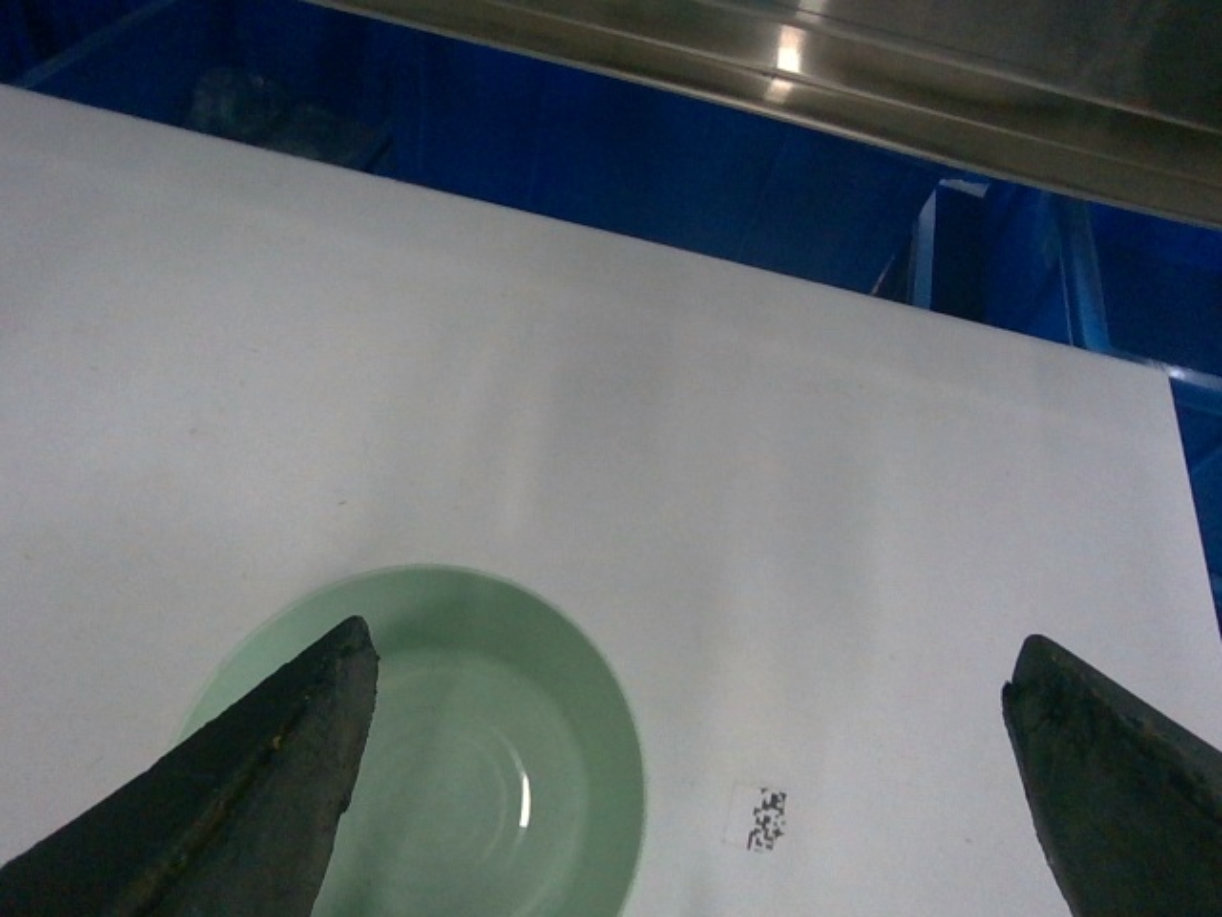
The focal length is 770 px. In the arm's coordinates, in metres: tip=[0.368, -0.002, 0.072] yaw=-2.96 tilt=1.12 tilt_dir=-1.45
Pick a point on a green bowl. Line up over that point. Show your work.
Green bowl: at (459, 747)
Going straight down, the gripper lands at: (602, 825)
Offset right in the image ≈ -0.045 m
Offset up in the image ≈ 0.023 m
Image right, in the arm's axes = (cos(yaw), sin(yaw)) = (cos(-2.96), sin(-2.96)) = (-0.984, -0.181)
Image up, in the arm's axes = (-sin(yaw), cos(yaw)) = (0.181, -0.984)
Move = offset right × image right + offset up × image up = -0.045 × (-0.984, -0.181) + 0.023 × (0.181, -0.984) = (0.048, -0.014) m
Goal = tip + move = (0.368, -0.002) + (0.048, -0.014) = (0.416, -0.016) m
Length of the move = √(0.048² + (-0.014)²) = 0.050 m
Lined up before moving (within 0.02 m)? 0.050 ≥ 0.02, so no
